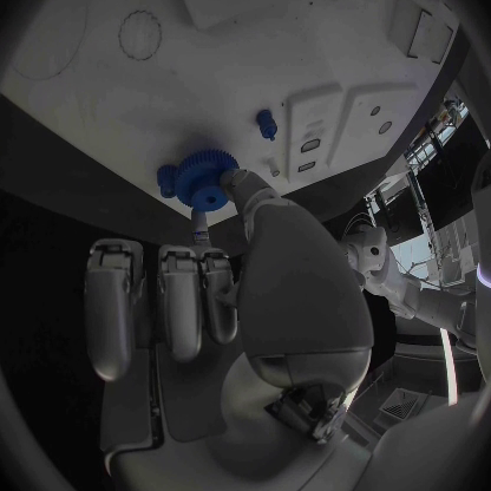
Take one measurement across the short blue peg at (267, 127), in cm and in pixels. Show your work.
Actual span ≈ 2.3 cm
Opposite edges: (260, 110), (273, 139)
Apparent span = √((273 − 260)² + (139 − 110)²) = 32 px
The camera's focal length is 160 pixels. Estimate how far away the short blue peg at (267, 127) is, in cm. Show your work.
Depth = focal length × actual span ÷ apparent span = 160 × 2.3 ÷ 32 = 11.5 cm
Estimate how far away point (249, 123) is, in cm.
12.4
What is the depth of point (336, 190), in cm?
33.1
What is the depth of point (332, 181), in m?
0.276
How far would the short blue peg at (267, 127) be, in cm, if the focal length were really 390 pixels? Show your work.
Depth = focal length × actual span ÷ apparent span = 390 × 2.3 ÷ 32 = 28.0 cm
